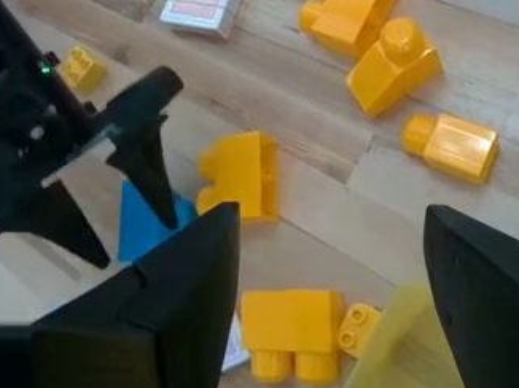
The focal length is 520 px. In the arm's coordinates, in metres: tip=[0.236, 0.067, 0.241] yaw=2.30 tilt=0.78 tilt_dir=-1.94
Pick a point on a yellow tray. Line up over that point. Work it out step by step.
Yellow tray: pixel (403, 385)
Where the gripper would land: (466, 276)
Gap right in the image ~ -0.044 m
Gap up in the image ~ -0.066 m
Image right, in the arm's axes = (cos(yaw), sin(yaw)) = (cos(2.30), sin(2.30)) = (-0.666, 0.746)
Image up, in the arm's axes = (-sin(yaw), cos(yaw)) = (-0.746, -0.666)
Move = gap right * image right + gap up * image up = -0.044 * (-0.666, 0.746) + (-0.066) * (-0.746, -0.666) = (0.079, 0.011) m
Goal = tip + move = (0.236, 0.067) + (0.079, 0.011) = (0.315, 0.078) m
Length of the move = sqrt(0.079**2 + 0.011**2) = 0.080 m
Lined up already (within 0.02 m)? 0.080 >= 0.02, so no
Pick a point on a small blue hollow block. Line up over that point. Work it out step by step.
Small blue hollow block: pixel (145, 231)
Where the gripper would land: (466, 276)
Gap right in the image ~ -0.224 m
Gap up in the image ~ 0.036 m
Image right, in the arm's axes = (cos(yaw), sin(yaw)) = (cos(2.30), sin(2.30)) = (-0.666, 0.746)
Image up, in the arm's axes = (-sin(yaw), cos(yaw)) = (-0.746, -0.666)
Move = gap right * image right + gap up * image up = -0.224 * (-0.666, 0.746) + 0.036 * (-0.746, -0.666) = (0.122, -0.191) m
Goal = tip + move = (0.236, 0.067) + (0.122, -0.191) = (0.358, -0.124) m
Length of the move = sqrt(0.122**2 + (-0.191)**2) = 0.227 m
Lined up already (within 0.02 m)? 0.227 >= 0.02, so no
